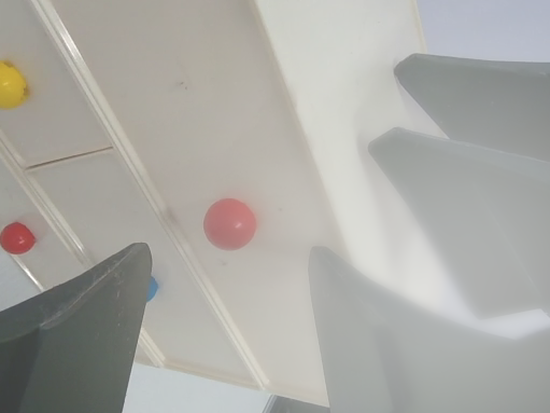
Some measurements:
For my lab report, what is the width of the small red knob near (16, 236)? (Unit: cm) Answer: 1.9 cm
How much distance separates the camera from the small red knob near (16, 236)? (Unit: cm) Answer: 23.7 cm
